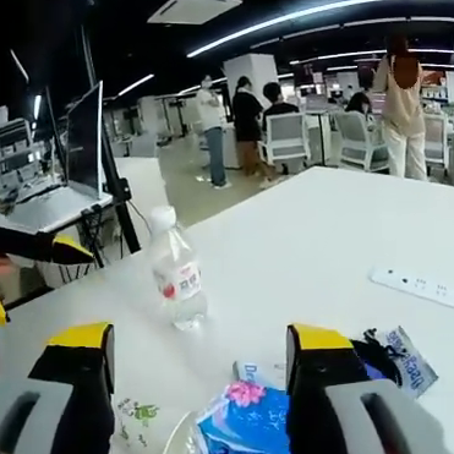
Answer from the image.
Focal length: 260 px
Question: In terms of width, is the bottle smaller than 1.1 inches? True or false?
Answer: false

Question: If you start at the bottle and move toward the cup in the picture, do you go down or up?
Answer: down

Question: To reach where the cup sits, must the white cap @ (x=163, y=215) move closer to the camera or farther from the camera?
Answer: closer

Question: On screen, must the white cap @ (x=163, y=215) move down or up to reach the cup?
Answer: down

